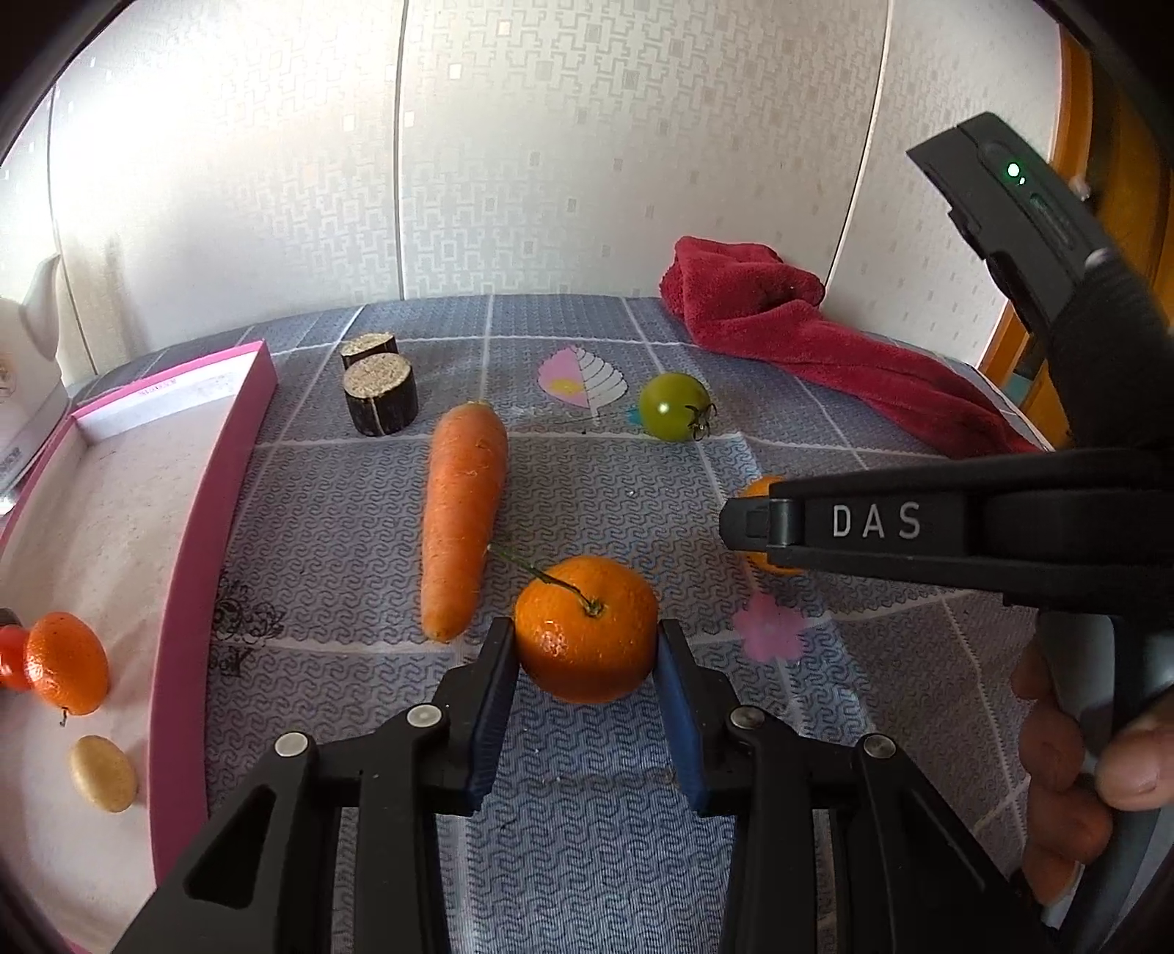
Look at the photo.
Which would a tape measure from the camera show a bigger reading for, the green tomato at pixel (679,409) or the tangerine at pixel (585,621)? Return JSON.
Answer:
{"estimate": "the green tomato"}
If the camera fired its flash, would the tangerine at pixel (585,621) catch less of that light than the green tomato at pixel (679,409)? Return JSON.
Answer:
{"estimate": "no"}
